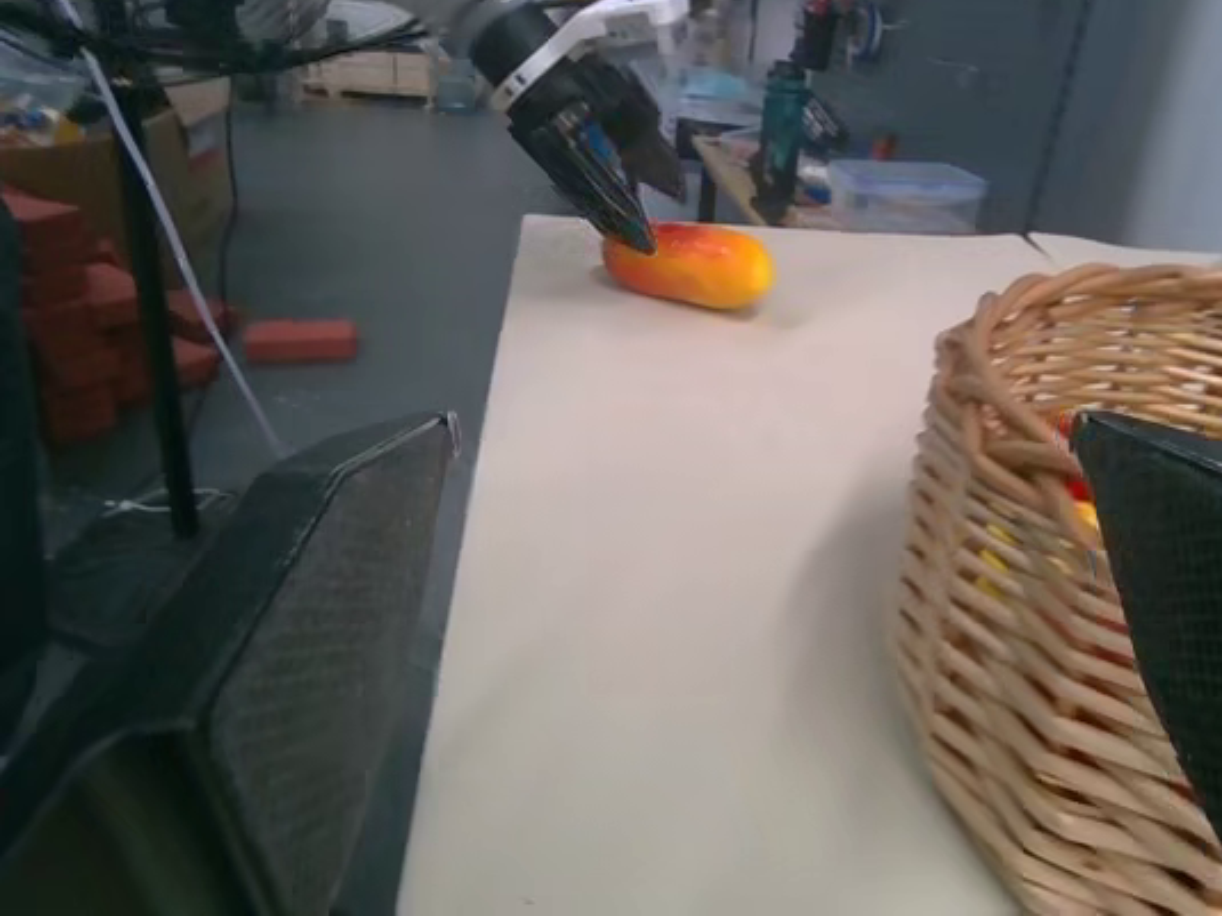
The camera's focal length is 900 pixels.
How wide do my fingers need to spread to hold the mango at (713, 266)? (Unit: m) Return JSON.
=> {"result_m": 0.042}
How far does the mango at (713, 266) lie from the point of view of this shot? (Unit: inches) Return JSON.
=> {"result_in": 18.7}
